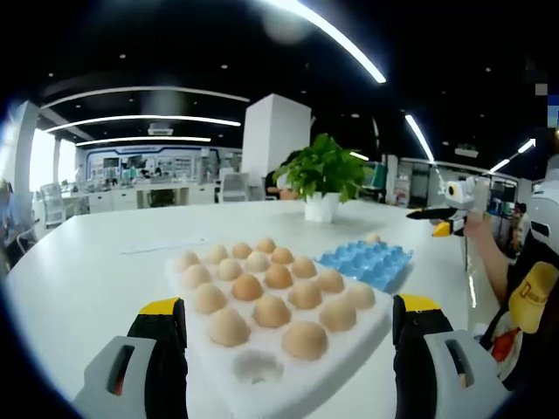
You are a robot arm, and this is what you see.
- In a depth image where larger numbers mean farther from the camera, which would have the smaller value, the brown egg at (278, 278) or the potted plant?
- The brown egg
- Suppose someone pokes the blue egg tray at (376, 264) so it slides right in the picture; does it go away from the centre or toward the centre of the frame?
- Away from the centre
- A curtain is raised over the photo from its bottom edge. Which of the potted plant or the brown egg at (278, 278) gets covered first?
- The brown egg
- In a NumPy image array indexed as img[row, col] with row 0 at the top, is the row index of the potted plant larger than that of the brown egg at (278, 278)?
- No
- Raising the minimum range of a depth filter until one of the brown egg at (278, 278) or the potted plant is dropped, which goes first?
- The brown egg
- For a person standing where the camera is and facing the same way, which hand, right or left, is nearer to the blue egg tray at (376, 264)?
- Right
